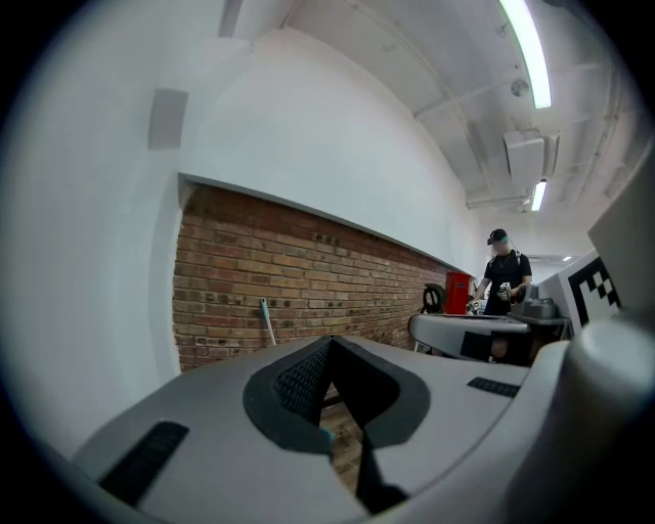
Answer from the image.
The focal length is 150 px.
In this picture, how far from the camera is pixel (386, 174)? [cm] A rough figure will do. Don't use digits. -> one hundred centimetres
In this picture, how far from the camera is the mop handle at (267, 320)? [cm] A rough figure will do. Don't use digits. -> seventy-three centimetres
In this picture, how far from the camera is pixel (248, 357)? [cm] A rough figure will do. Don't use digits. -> seven centimetres
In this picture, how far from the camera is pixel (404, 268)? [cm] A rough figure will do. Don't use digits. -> one hundred forty centimetres
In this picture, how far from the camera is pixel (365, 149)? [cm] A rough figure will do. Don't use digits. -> eighty-nine centimetres
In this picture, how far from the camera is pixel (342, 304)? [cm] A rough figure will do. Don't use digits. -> one hundred three centimetres
